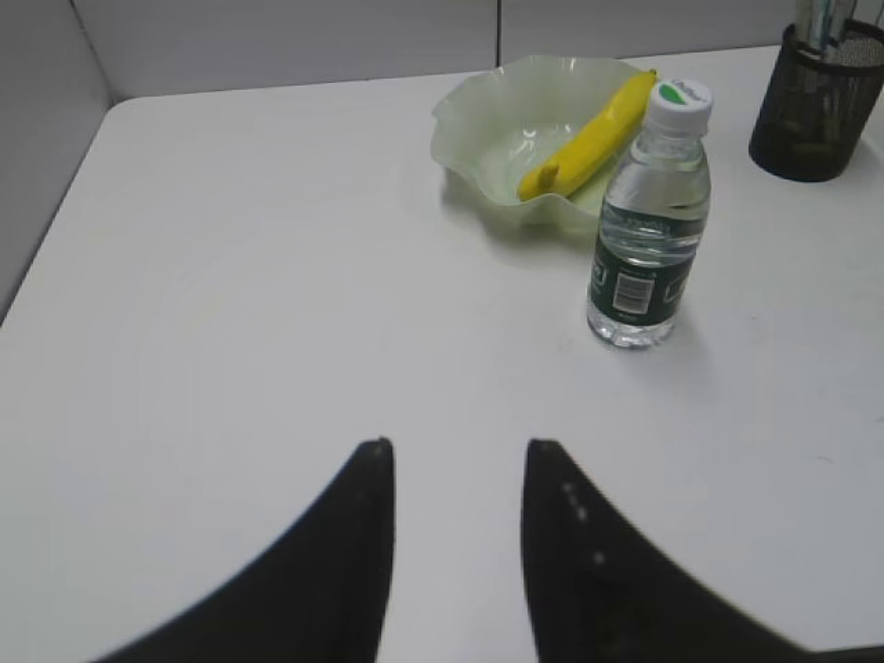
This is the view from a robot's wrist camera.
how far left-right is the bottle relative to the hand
Right 4.3 in

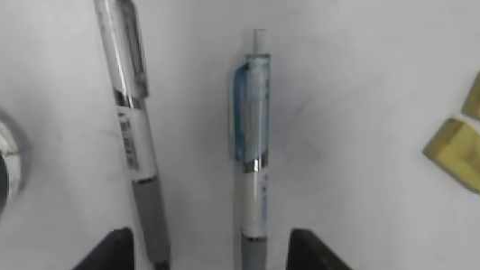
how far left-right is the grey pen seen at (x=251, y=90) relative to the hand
Right 0.8 in

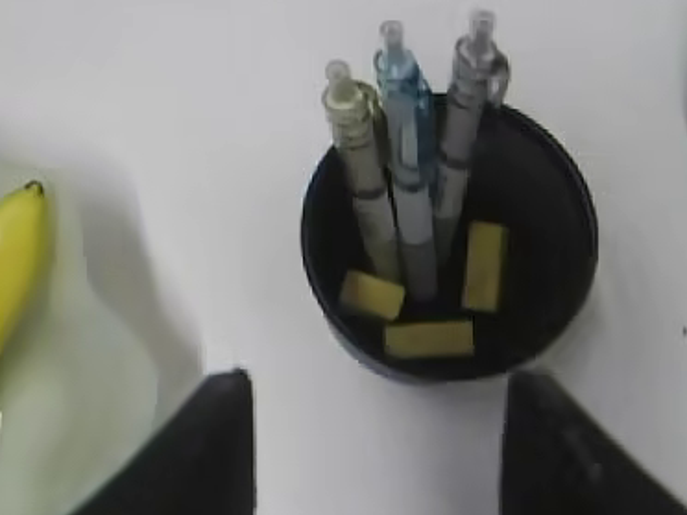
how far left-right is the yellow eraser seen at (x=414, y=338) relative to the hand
Right 0.6 in

